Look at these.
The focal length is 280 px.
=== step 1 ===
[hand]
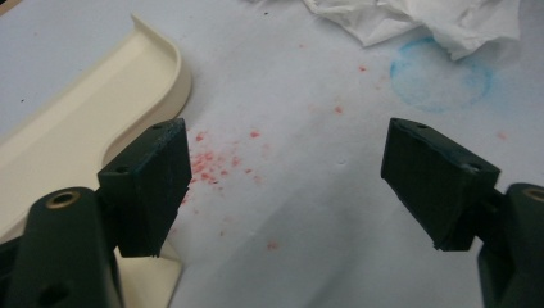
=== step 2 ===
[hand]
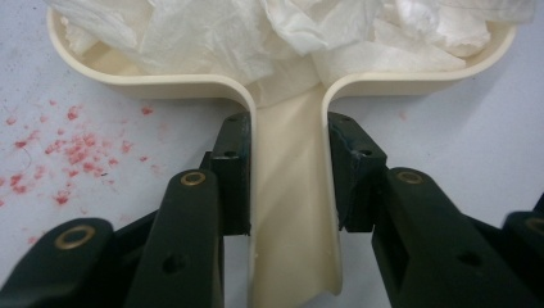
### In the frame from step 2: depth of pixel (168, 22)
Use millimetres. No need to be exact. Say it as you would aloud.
Eighty-four millimetres

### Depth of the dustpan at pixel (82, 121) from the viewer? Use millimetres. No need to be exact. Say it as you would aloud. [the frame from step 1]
One hundred eighty-six millimetres

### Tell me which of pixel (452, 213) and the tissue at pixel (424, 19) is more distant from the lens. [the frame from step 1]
The tissue at pixel (424, 19)

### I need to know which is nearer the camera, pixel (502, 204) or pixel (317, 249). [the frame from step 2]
Pixel (317, 249)

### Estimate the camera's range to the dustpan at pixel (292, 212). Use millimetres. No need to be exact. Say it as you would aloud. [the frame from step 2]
Ninety-eight millimetres

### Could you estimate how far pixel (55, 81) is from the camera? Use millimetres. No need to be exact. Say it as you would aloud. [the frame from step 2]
One hundred twenty-three millimetres

